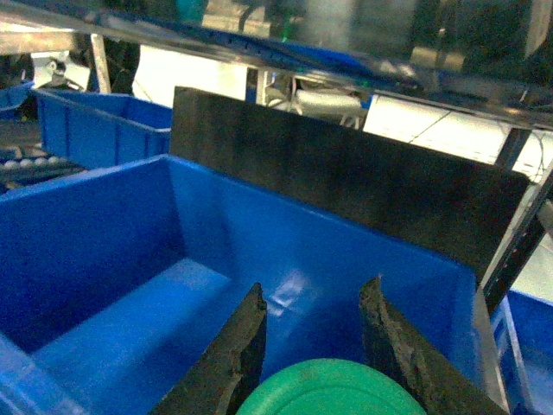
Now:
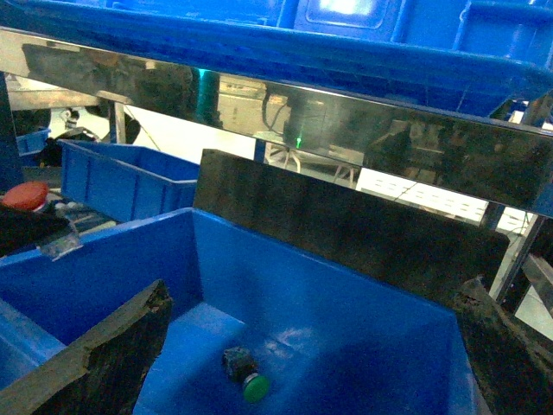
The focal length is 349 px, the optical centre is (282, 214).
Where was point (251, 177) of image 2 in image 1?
[230, 117]
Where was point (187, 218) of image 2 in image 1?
[160, 166]
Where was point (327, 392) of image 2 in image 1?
[318, 351]
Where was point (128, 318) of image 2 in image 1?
on the gripper
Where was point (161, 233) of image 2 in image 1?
[131, 183]
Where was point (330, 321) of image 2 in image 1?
[321, 275]
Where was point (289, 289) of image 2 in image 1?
[276, 242]
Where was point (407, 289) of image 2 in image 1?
[406, 239]
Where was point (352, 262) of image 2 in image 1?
[345, 210]
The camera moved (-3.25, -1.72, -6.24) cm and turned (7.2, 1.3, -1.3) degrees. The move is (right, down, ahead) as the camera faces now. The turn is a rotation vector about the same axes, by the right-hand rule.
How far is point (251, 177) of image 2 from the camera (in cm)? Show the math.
Match in image 1: (230, 117)
Lens distortion: small
Corrected for the turn = (230, 117) rotated by (-7.2, -1.3, 1.3) degrees = (225, 161)
Shift in x = 225 - 251 = -26 px
Pixels from centre = 225 - 282 = -57 px
Depth = (focal length * move right - pixels from centre * move ahead) / shift = (349 * (-3.25) - (-57) * (-6.24)) / (-26) = (-1134.25 - 355.68) / (-26) = -1489.93 / (-26) = 57.3 cm
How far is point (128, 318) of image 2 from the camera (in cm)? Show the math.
Match in image 1: it moves with the camera, so can't triangulate
Estimated depth ≈ 8.1 cm
